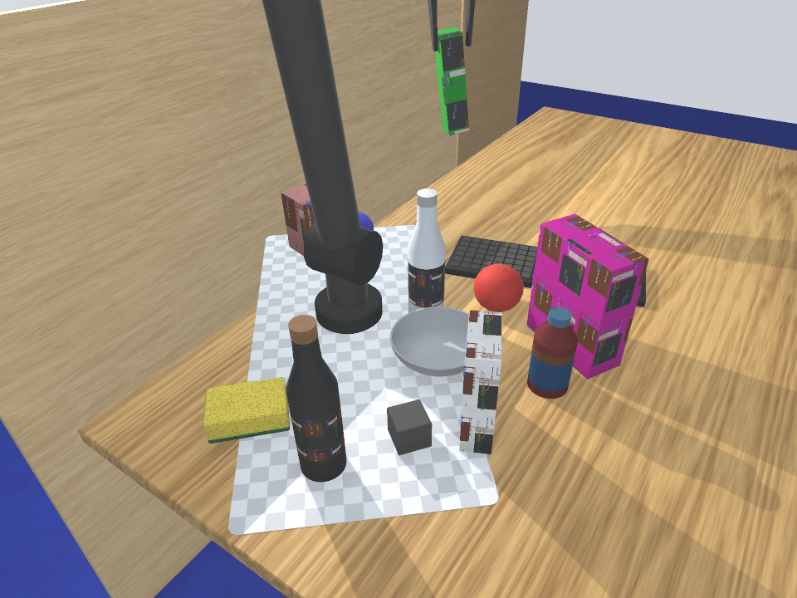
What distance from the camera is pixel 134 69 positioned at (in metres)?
1.049

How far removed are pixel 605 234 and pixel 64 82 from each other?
893 millimetres

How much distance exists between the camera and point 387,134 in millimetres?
1765

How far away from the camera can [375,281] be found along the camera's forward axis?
1.092 m

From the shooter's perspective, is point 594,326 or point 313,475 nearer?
point 313,475

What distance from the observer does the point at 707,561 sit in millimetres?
639

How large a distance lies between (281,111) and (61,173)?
53.5 centimetres

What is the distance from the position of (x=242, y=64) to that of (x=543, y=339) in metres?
0.887

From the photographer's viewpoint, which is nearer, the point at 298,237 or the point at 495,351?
the point at 495,351

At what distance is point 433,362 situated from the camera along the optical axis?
901 mm

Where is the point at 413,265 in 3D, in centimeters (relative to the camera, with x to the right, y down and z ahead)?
(2.3, -5.3, 91.8)

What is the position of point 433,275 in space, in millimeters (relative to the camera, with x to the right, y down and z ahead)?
(56, -37, 919)

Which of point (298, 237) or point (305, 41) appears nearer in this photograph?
point (305, 41)

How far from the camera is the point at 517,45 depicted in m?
2.850

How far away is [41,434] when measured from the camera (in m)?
1.130

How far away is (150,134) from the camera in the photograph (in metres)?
1.116

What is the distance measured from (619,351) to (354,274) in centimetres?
41.4
